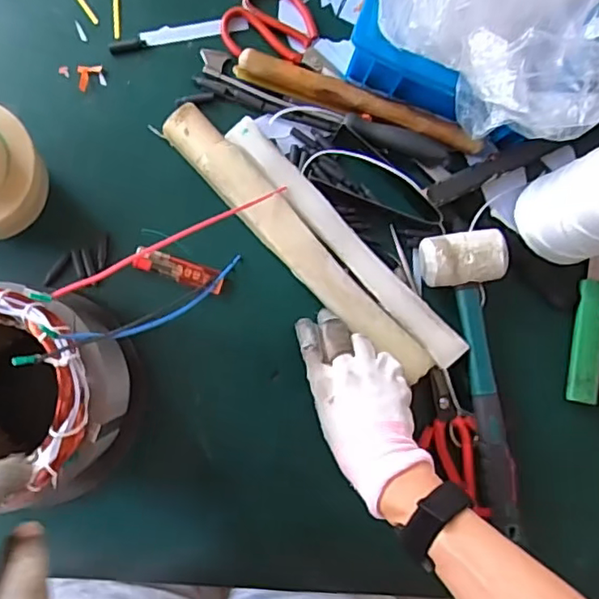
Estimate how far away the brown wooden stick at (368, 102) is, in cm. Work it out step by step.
Edges: (238, 61), (483, 146)
Physical span ≈ 25.3 cm
Span in the image = √((483 − 238)² + (146 − 61)²) = 259 px
Focal length ≈ 580 px
Depth = focal length × physical span / span in the image = 580 × 25.3 / 259 = 56.7 cm
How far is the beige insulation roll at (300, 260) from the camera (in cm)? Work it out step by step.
Edges: (174, 111), (427, 373)
Physical span ≈ 34.5 cm
Span in the image = √((427 − 174)² + (373 − 111)²) = 364 px
Depth = focal length × physical span / span in the image = 580 × 34.5 / 364 = 55.0 cm
